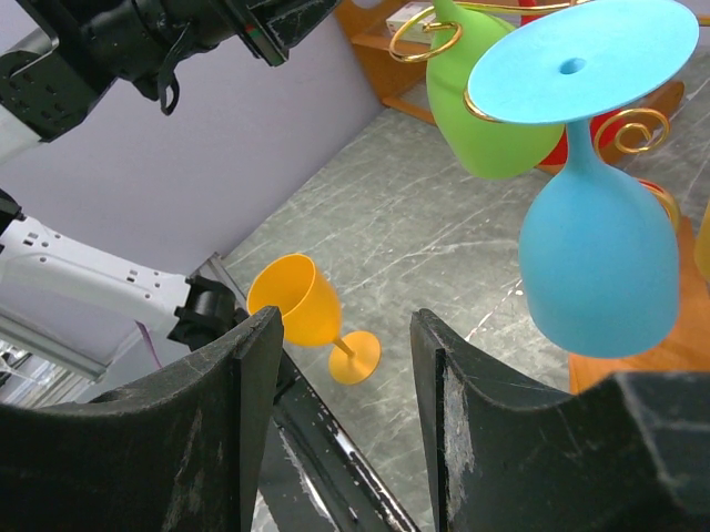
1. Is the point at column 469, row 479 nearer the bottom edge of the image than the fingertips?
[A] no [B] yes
B
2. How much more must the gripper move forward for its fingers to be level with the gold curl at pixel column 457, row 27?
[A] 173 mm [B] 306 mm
A
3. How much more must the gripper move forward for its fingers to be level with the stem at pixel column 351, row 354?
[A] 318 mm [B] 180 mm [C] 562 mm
B
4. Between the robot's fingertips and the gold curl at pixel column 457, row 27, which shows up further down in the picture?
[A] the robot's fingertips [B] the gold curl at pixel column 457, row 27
A
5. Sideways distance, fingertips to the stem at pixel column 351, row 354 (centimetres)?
1.3 cm to the left
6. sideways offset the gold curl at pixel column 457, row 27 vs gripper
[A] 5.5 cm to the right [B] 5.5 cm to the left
A
